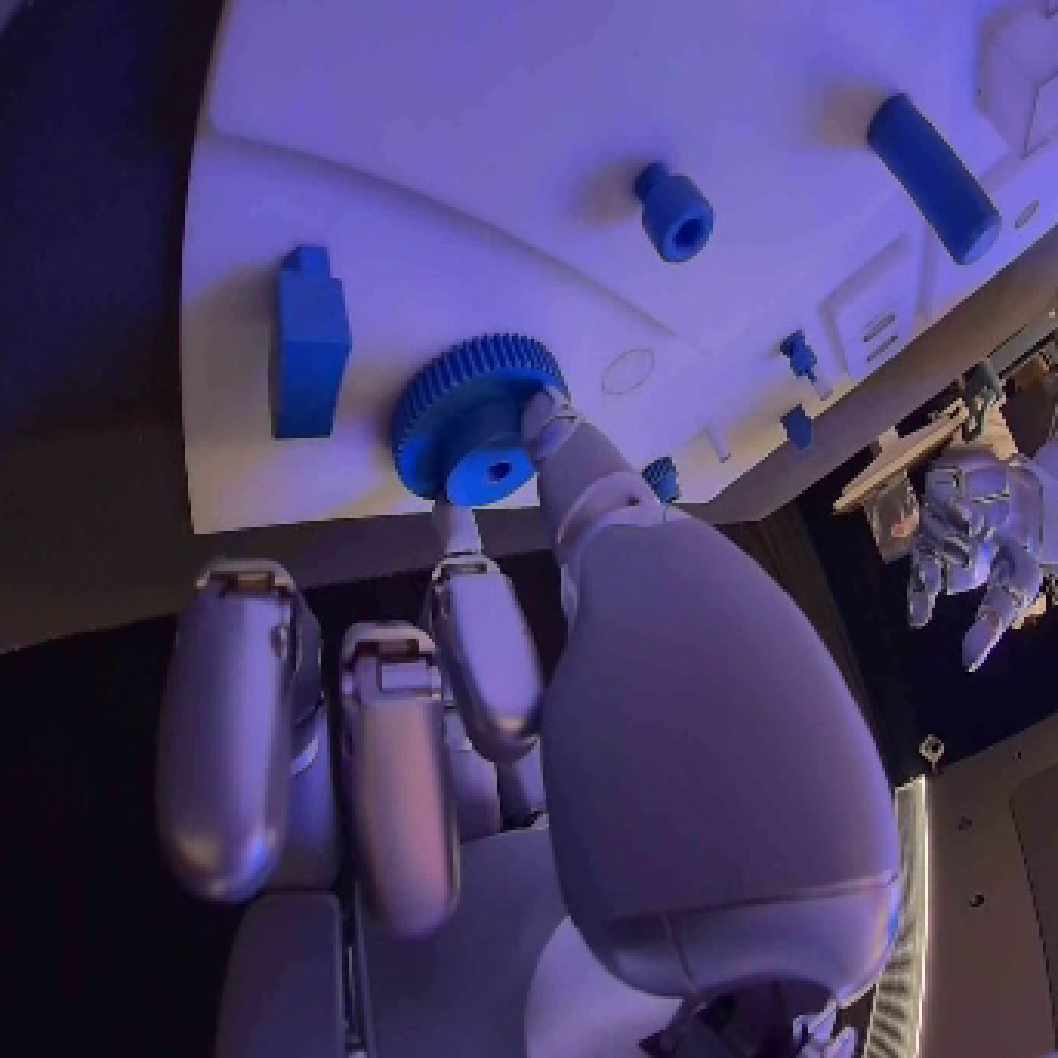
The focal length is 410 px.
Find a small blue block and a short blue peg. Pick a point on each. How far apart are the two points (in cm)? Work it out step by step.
Small blue block: pixel (309, 340), depth ≈ 5.6 cm
Short blue peg: pixel (670, 214), depth ≈ 6.5 cm
Gap in the image plane ≈ 6.6 cm
Depth gap = 6.5 − 5.6 = 0.9 cm
Distance = √(gap in the image plane² + depth gap²) = √(6.6² + 0.9²) = 6.7 cm
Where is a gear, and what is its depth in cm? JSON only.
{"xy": [476, 417], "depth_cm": 11.5}
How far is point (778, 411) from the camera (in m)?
0.258
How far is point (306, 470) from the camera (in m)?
0.116
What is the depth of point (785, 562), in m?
1.910
